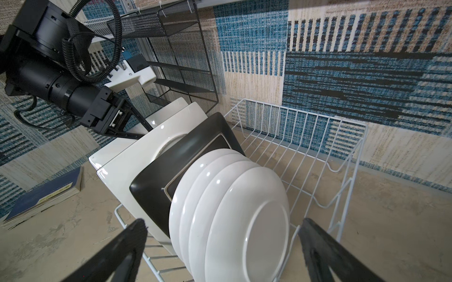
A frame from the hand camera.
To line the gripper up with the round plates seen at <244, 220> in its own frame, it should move 3 cm right and 9 cm down.
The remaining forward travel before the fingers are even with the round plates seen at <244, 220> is 8 cm.
